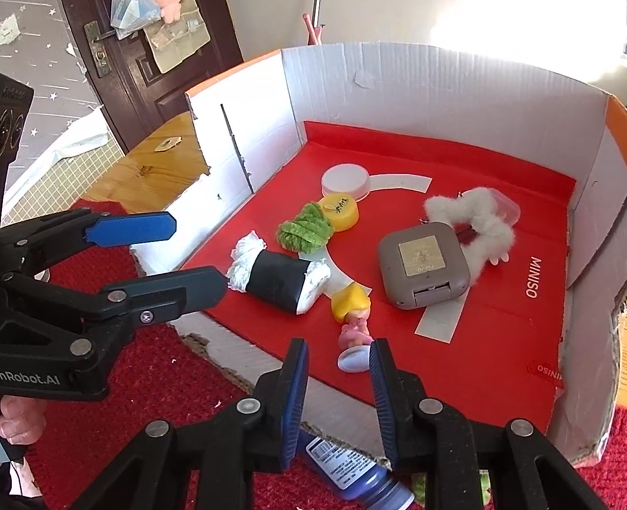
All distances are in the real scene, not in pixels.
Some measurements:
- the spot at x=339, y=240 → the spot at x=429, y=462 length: 16.6 centimetres
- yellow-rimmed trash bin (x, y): not in view
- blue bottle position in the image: x=359, y=474
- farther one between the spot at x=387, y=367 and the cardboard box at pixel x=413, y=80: the cardboard box at pixel x=413, y=80
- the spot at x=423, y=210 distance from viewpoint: 21.5 centimetres
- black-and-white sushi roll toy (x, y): x=280, y=282
